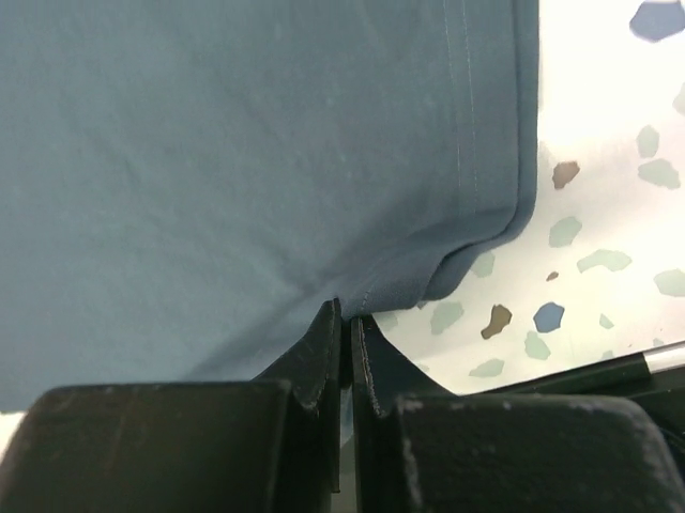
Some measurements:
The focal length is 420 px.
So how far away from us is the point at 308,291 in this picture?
approximately 8.1 in
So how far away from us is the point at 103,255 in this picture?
approximately 8.8 in
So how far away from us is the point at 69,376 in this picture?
approximately 10.6 in
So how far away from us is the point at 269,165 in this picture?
approximately 7.1 in
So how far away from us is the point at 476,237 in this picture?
approximately 6.7 in
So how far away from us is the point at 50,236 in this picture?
approximately 8.8 in
